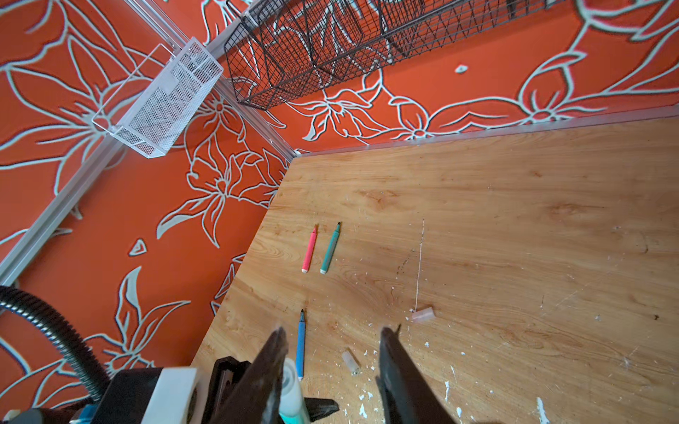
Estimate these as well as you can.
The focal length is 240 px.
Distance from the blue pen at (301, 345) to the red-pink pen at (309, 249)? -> 20.3 centimetres or so.
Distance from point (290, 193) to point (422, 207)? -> 45.0 centimetres or so.
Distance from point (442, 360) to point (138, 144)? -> 68.8 centimetres or so.
